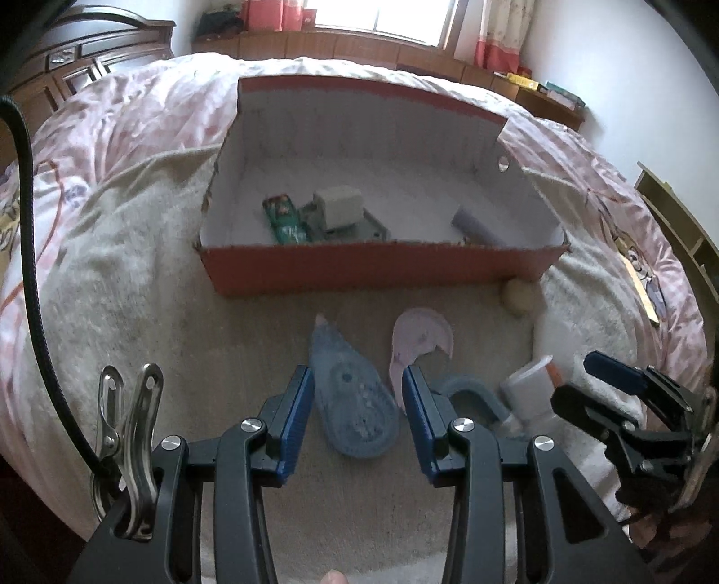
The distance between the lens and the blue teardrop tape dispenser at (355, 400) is 14 cm.
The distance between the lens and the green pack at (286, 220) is 19 cm.
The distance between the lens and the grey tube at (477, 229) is 22 cm.
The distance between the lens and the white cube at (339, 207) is 18 cm.
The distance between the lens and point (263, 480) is 6 cm.
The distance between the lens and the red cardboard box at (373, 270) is 16 cm.
